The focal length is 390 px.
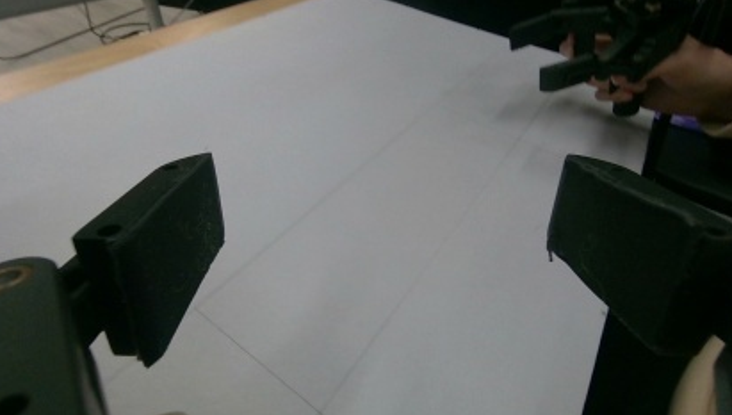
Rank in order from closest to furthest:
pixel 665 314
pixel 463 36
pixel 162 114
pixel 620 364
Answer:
pixel 665 314, pixel 620 364, pixel 162 114, pixel 463 36

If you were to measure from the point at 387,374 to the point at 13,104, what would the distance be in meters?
0.395

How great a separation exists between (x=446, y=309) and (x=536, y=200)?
0.455 feet

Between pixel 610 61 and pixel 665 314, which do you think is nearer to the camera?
pixel 665 314

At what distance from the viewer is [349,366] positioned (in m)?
0.203

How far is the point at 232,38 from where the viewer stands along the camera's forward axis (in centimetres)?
47.6

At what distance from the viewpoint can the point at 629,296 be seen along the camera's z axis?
75 mm

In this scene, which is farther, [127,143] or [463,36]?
[463,36]

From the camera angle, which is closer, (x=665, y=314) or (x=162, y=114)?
(x=665, y=314)

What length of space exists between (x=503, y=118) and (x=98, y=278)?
0.404 m

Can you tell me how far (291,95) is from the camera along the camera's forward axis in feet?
1.294

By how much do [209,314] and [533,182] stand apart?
0.271m

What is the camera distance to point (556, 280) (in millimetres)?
257

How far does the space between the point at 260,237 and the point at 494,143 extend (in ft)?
0.775

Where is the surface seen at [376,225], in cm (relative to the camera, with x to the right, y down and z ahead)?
(0.8, 1.3, 27.8)

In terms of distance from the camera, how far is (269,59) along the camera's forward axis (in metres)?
0.445

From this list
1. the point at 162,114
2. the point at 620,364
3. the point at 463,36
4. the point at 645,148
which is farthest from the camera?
the point at 463,36

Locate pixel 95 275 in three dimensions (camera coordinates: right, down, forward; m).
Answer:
(-0.044, 0.011, 0.062)

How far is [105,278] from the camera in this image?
0.062 m

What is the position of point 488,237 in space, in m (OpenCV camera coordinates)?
(0.088, 0.022, 0.280)

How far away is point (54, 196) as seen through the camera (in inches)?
10.44

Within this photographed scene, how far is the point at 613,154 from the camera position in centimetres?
37.5

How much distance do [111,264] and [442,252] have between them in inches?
8.91
